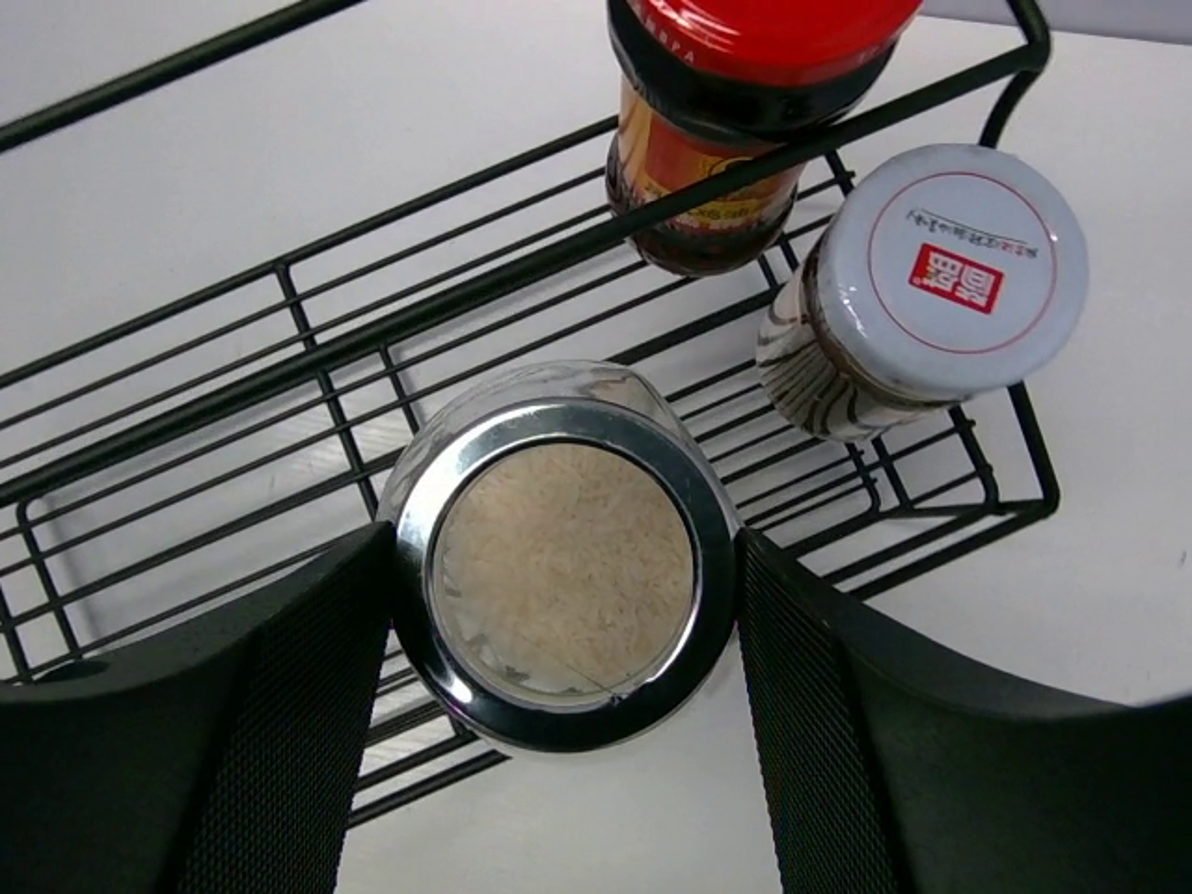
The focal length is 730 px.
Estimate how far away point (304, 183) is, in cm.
41.6
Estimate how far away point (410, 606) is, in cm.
13.3
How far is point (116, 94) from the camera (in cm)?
16.8
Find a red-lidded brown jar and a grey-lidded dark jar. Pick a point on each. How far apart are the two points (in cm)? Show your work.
Red-lidded brown jar: pixel (745, 112), depth ≈ 15.2 cm
Grey-lidded dark jar: pixel (941, 280), depth ≈ 16.9 cm
Gap across the image ≈ 5.8 cm
Depth gap = 16.9 − 15.2 = 1.7 cm
Total distance = √(gap across the image² + depth gap²) = √(5.8² + 1.7²) = 6.0 cm
